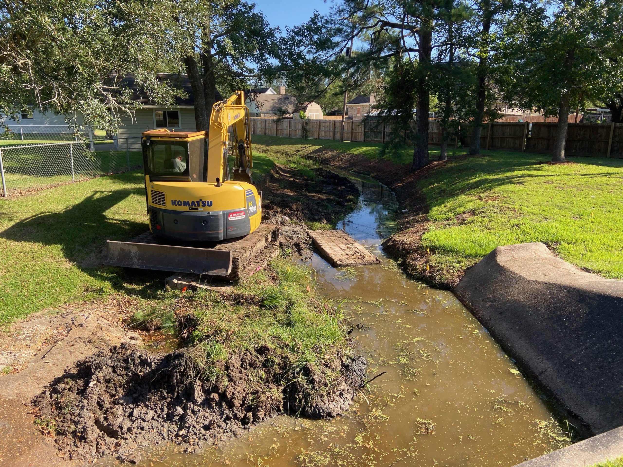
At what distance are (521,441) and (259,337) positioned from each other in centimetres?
376

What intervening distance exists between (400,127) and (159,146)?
1386 centimetres

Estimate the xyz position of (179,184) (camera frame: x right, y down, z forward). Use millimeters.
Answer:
(-2583, -962, 8766)

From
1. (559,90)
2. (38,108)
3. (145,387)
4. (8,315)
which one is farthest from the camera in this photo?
(559,90)

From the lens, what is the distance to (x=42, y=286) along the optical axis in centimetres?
828

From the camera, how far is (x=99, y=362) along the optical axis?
231 inches

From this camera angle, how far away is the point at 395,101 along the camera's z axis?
808 inches

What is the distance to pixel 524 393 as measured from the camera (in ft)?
21.5

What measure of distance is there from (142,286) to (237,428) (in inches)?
179

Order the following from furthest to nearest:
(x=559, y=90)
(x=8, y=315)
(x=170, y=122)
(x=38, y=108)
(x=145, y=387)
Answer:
(x=170, y=122) > (x=559, y=90) > (x=38, y=108) > (x=8, y=315) > (x=145, y=387)

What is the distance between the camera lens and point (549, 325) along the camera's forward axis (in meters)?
7.38

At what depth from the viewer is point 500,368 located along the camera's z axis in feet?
23.5

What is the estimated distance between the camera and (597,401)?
5.88 metres

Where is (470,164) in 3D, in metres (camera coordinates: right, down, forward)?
(7.01, -3.02, 19.75)

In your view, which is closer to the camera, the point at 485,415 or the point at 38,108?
the point at 485,415

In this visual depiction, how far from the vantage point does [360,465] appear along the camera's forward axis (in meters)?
5.19

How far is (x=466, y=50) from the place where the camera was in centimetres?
1884

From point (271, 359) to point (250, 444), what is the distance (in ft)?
4.03

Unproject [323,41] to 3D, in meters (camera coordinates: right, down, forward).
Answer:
(0.47, -7.79, 18.19)

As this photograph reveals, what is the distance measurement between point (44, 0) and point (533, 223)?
11554 millimetres

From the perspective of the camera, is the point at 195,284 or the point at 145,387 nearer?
the point at 145,387

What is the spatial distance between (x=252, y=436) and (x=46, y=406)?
254 centimetres

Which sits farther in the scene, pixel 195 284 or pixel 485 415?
pixel 195 284
